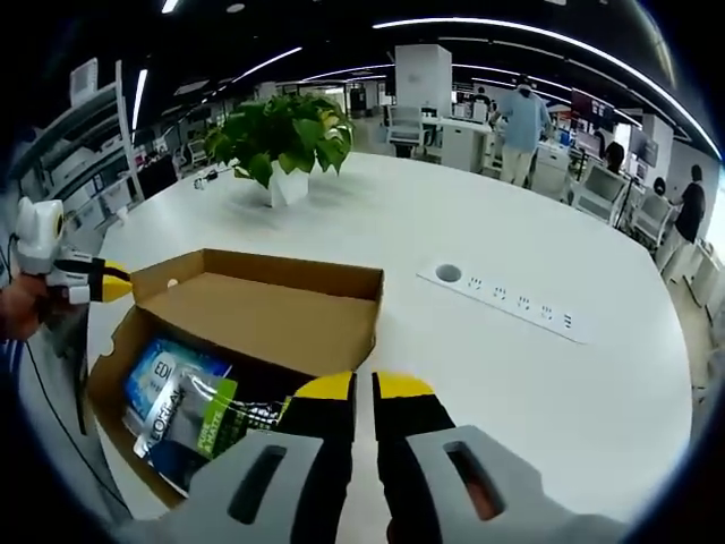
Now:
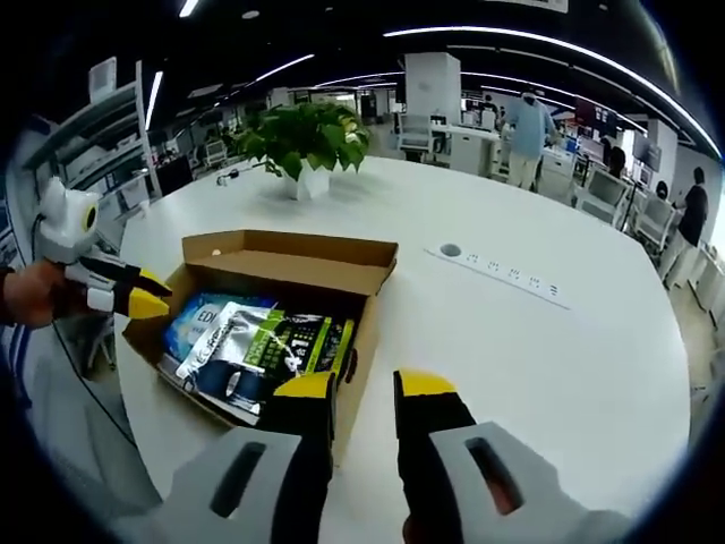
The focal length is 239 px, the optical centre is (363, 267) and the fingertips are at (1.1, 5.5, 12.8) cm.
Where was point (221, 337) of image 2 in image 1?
[173, 409]
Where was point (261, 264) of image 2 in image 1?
[222, 295]
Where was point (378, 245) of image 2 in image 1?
[361, 272]
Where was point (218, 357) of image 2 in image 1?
[170, 436]
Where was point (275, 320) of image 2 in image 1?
[229, 391]
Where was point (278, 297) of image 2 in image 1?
[230, 361]
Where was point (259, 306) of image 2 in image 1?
[211, 371]
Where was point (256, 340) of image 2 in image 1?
[208, 419]
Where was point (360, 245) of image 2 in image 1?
[340, 271]
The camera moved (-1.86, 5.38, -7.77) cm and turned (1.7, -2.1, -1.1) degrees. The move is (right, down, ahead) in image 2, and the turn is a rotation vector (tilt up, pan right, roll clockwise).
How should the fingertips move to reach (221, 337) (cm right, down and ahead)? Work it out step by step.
Match in image 1: (173, 409)
Lens distortion: too large to triangulate
Estimated depth ≈ 21.3 cm
Right of the camera ≈ -15.0 cm
Down from the camera ≈ 7.3 cm
Offset = (right, down, depth) − fingertips = (-15.0, 7.3, 21.3) − (1.1, 5.5, 12.8) = (-16.1, 1.8, 8.5) cm
Between the fingers? no
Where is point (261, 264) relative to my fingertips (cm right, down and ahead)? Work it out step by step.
Match in image 1: (222, 295)
Lens distortion: too large to triangulate
Estimated depth ≈ 31.3 cm
Right of the camera ≈ -14.3 cm
Down from the camera ≈ -0.5 cm
Offset = (right, down, depth) − fingertips = (-14.3, -0.5, 31.3) − (1.1, 5.5, 12.8) = (-15.4, -6.0, 18.5) cm
Between the fingers? no
